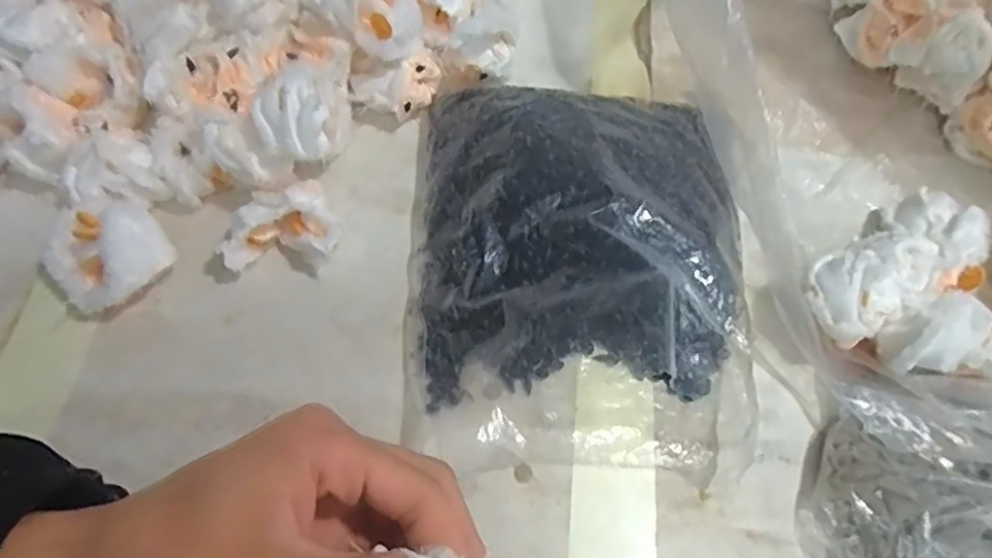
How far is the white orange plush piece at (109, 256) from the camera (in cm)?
35.6
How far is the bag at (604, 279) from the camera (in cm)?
36.0
